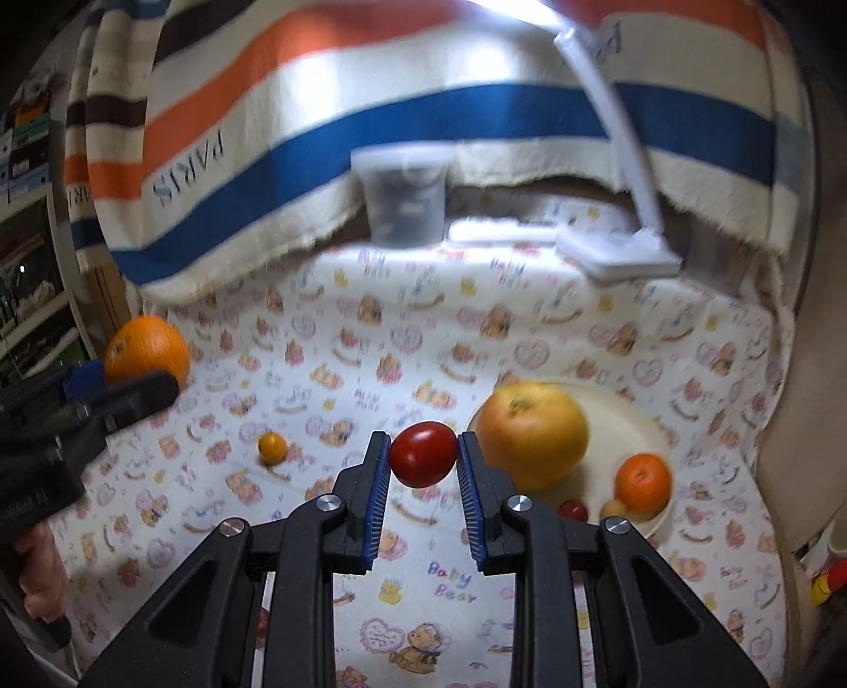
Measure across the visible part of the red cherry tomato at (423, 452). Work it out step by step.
True size ≈ 2.3 cm
Endpoints: (409, 427), (439, 481)
Size in the image = √((439 - 409)² + (481 - 427)²) = 62 px
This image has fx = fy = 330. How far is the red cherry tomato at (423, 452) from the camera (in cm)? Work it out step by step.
Distance from the camera = focal length × true size / size in the image = 330 × 2.3 / 62 = 12.2 cm
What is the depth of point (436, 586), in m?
0.180
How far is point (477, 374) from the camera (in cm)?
34.5
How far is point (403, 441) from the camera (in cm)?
11.6
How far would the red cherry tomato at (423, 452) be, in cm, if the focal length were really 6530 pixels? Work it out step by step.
Distance from the camera = focal length × true size / size in the image = 6530 × 2.3 / 62 = 242.2 cm
